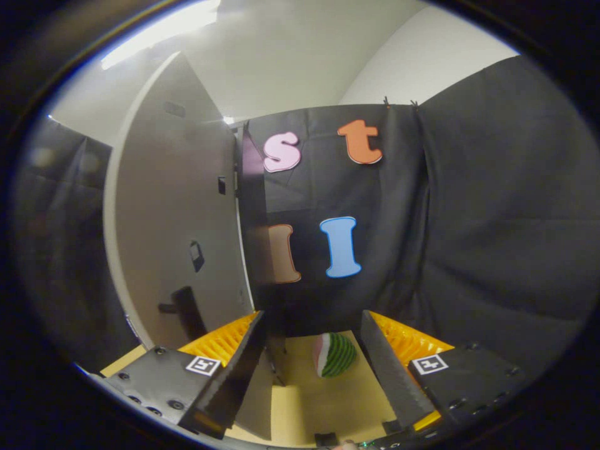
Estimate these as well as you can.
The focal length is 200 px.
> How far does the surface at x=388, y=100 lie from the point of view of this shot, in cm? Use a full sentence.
The range from the camera to the surface at x=388, y=100 is 86.9 cm.
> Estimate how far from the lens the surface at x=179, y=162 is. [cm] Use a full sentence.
The distance between the lens and the surface at x=179, y=162 is 22.3 cm.
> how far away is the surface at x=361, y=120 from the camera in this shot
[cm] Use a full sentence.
From where the picture was taken, the surface at x=361, y=120 is about 81.1 cm away.
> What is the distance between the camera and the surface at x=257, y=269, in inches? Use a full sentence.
Along the camera's viewing axis, the surface at x=257, y=269 is 20.8 in out.
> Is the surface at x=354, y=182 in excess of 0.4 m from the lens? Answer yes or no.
Yes.
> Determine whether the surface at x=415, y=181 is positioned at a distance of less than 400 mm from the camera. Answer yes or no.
No.
